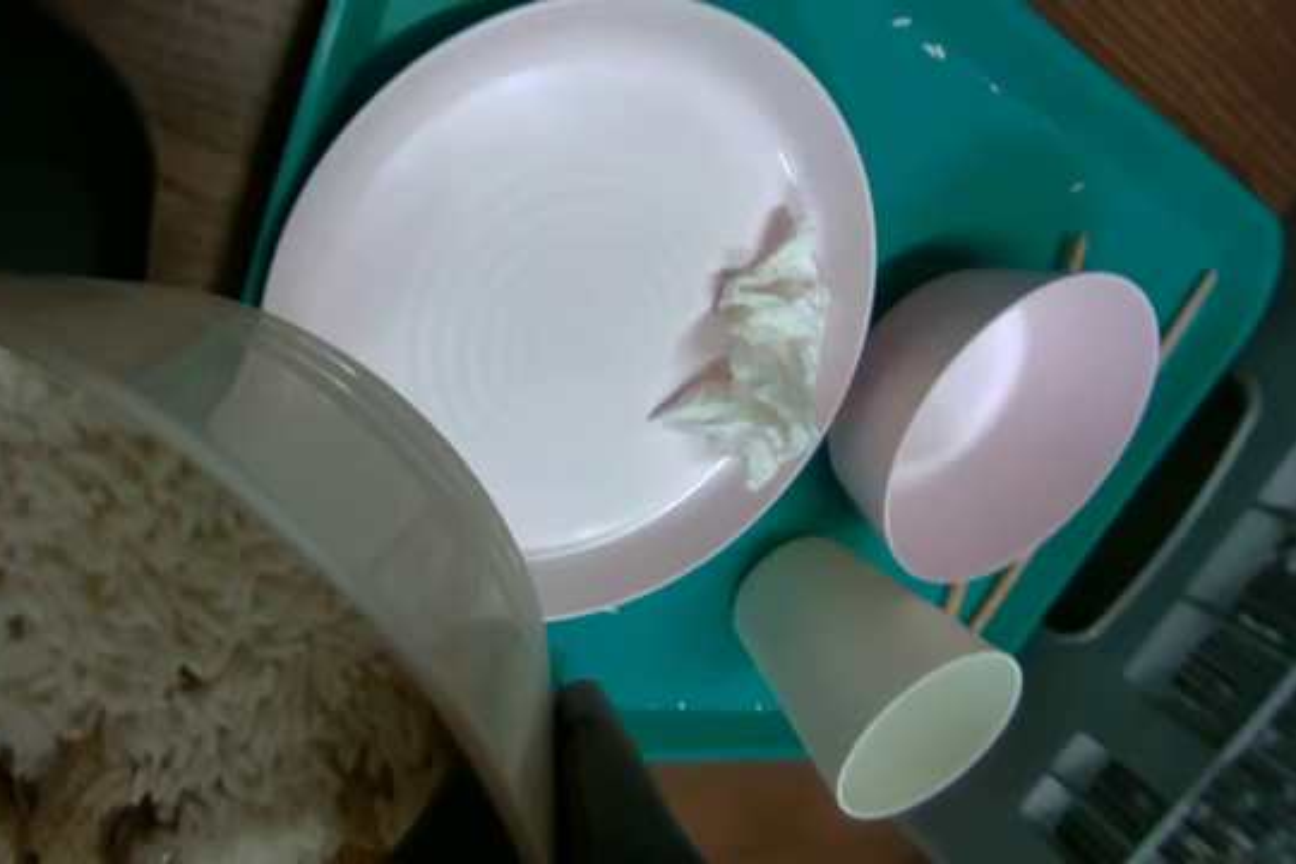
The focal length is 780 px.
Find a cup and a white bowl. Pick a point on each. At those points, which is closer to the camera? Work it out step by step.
Cup: pixel (896, 687), depth ~ 24.6 cm
White bowl: pixel (997, 397), depth ~ 31.9 cm
Comparison: 24.6 < 31.9
Answer: cup
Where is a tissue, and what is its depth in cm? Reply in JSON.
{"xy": [747, 409], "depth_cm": 24.2}
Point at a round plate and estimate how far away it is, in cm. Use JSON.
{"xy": [565, 169], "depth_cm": 20.8}
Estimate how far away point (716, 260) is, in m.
0.237
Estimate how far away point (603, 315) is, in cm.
23.3
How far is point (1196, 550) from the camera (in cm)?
36.7
